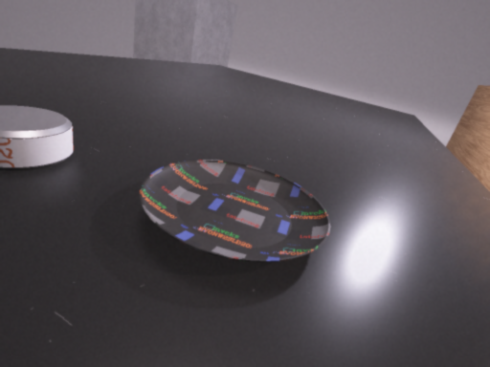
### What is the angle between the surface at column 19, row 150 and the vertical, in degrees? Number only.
0

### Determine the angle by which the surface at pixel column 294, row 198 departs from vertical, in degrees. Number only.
67

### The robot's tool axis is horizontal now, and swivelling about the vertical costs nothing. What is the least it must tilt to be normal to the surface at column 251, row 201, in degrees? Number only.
90

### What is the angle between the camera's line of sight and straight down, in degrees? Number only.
65

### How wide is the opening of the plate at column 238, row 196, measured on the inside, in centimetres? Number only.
15.9

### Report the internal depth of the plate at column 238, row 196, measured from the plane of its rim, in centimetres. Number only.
1.4

